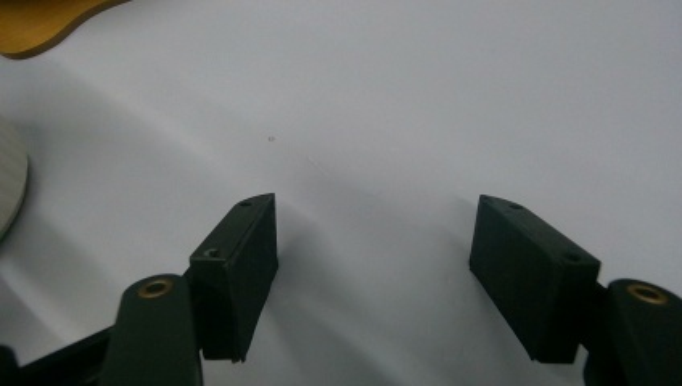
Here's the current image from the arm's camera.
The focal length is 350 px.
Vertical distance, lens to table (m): 0.101
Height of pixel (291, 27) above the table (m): 0.000
